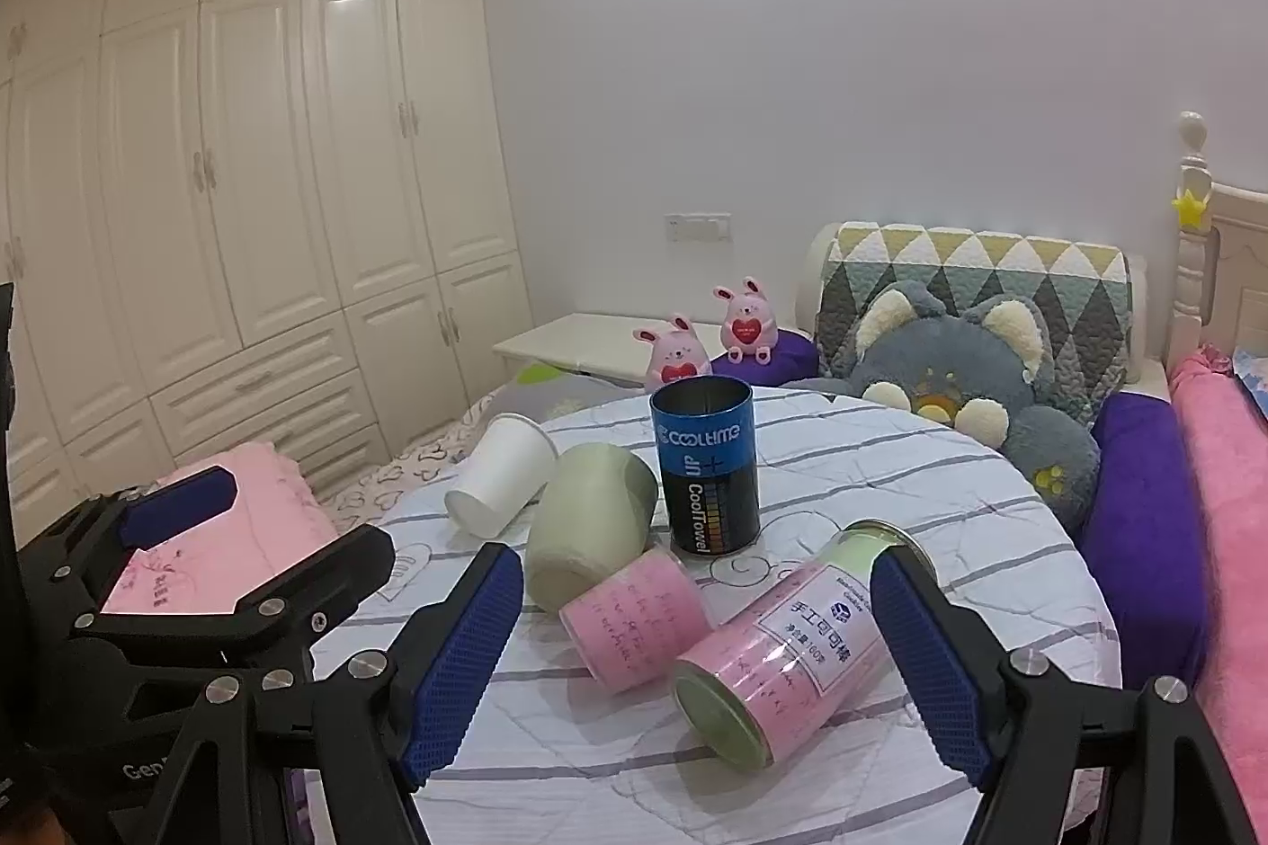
[request] Give an estimate of the overall length of the blue can seen at x=692, y=444. (in m)
[reply] About 0.122 m.
[request] width of the blue can seen at x=692, y=444, in m?
[reply] About 0.061 m.
[request] Need the farther of the pink cup seen at x=637, y=618 and the blue can seen at x=692, y=444 from the camera.
[reply] The blue can.
[request] Which object has the greater depth, the pink-labelled can seen at x=766, y=680 or the white paper cup seen at x=516, y=457?
[reply] The white paper cup.
